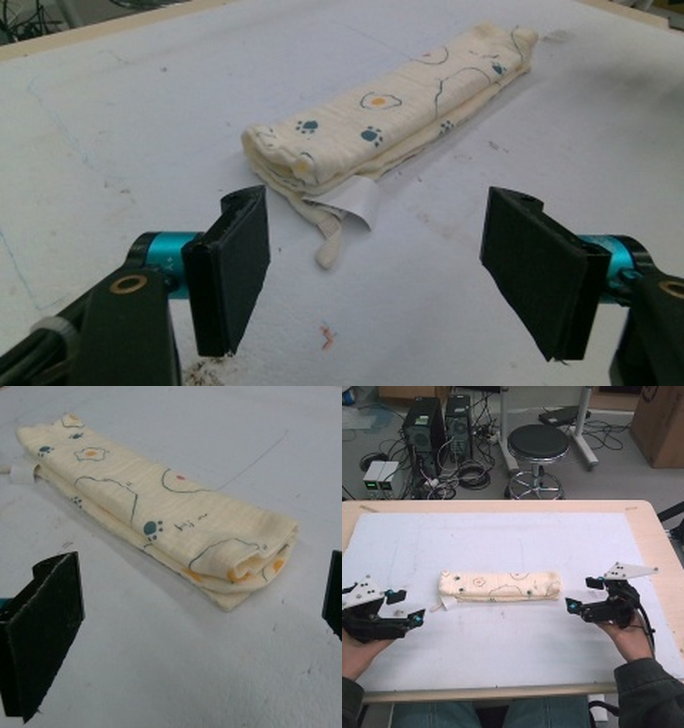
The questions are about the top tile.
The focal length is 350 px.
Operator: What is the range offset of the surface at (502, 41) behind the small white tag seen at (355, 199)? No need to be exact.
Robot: 0.12 meters
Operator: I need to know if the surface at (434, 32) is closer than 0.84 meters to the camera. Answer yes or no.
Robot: yes
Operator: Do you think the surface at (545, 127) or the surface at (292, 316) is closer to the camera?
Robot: the surface at (292, 316)
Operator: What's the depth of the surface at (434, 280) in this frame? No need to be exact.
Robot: 0.19 meters
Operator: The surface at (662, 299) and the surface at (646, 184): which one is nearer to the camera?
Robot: the surface at (662, 299)
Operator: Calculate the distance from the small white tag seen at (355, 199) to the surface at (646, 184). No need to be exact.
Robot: 0.22 meters
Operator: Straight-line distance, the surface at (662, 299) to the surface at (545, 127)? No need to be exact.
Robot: 0.26 meters
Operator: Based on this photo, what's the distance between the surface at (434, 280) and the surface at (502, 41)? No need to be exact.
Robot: 0.26 meters
